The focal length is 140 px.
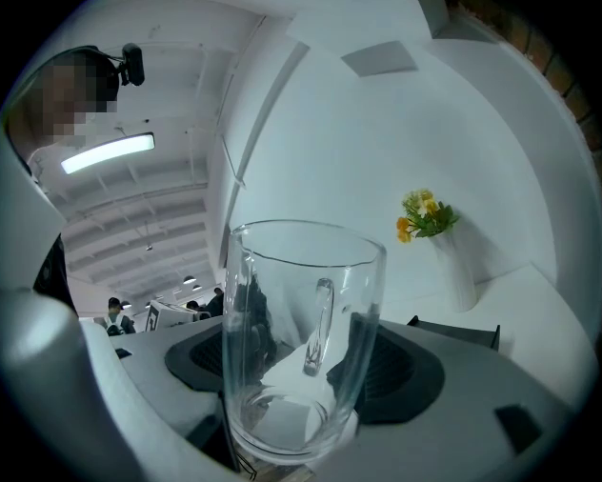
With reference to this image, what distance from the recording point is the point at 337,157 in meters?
0.568

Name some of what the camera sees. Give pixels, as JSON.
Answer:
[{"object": "cup", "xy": [280, 274]}]

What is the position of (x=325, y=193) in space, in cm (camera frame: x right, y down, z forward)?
(11.7, -22.7, 66.9)

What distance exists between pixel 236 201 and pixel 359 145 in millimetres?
1537

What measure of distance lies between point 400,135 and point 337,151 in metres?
0.265

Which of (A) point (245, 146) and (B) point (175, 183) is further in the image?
(B) point (175, 183)

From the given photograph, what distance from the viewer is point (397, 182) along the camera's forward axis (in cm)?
42.1

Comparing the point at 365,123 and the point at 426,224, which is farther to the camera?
the point at 365,123

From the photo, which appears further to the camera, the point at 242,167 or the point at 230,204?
the point at 230,204

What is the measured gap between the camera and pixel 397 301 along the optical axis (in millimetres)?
503

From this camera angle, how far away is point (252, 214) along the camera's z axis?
4.436 ft

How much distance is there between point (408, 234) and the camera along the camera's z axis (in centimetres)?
31.4

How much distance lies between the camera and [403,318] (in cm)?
48.3

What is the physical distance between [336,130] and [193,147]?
7.982 ft

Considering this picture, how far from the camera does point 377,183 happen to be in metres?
0.476

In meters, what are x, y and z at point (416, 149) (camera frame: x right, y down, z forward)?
(0.370, -0.296, 0.341)

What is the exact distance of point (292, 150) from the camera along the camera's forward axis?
75.2cm

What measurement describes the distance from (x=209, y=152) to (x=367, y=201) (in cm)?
273.6
